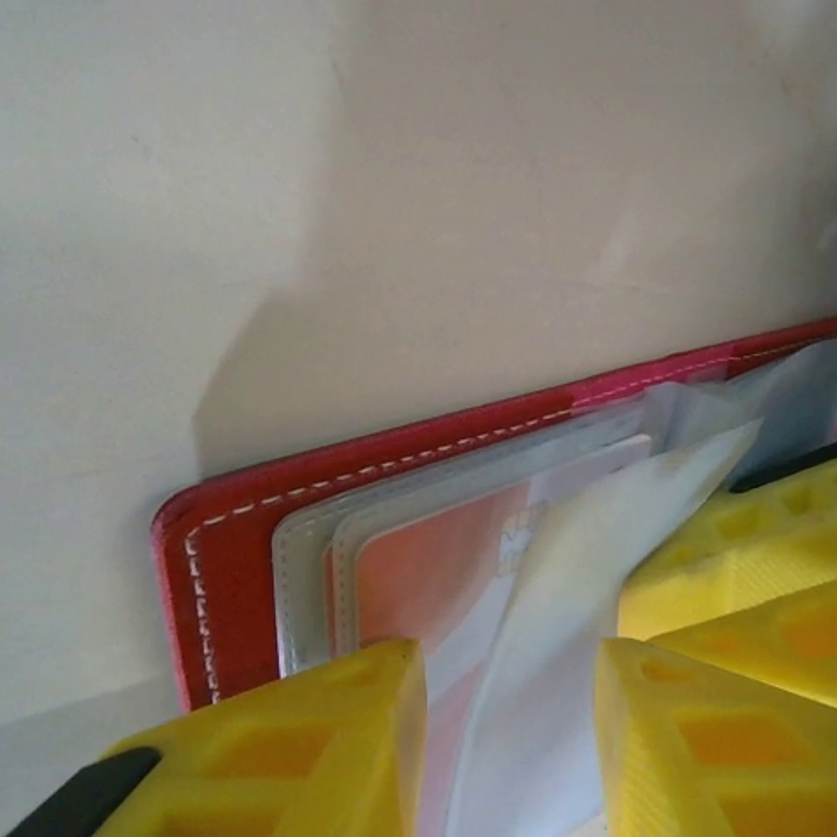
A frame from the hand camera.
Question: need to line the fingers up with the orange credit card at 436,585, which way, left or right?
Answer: I'm going with left.

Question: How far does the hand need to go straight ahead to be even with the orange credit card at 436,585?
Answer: 8 millimetres more.

